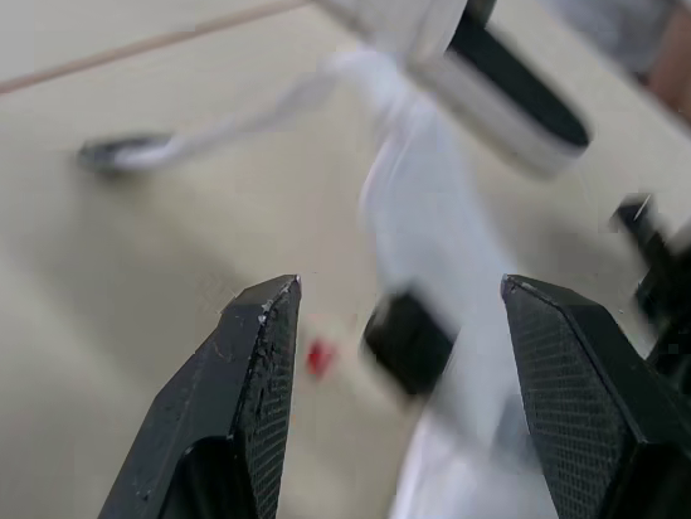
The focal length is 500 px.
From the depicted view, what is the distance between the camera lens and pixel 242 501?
0.07 metres

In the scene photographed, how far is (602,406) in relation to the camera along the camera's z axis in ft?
0.21

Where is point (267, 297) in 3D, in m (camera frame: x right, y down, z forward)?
(-0.013, 0.006, 0.083)

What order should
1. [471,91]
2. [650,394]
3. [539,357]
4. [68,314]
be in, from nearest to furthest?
1. [650,394]
2. [539,357]
3. [68,314]
4. [471,91]

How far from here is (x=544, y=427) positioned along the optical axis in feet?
0.26

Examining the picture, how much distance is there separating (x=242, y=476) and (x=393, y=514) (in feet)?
0.27

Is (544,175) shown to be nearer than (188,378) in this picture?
No

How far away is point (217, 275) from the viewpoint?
150 mm

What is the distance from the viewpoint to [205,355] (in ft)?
0.23

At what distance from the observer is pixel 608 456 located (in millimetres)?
61

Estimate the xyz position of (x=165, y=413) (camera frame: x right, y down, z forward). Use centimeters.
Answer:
(-2.3, 2.0, 6.5)

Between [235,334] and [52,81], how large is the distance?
0.14 metres

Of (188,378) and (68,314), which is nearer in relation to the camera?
(188,378)

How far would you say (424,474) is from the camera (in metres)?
0.13

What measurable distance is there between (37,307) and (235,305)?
7.5cm

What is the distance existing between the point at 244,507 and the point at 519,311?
0.06m

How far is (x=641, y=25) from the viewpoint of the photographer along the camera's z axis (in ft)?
2.82
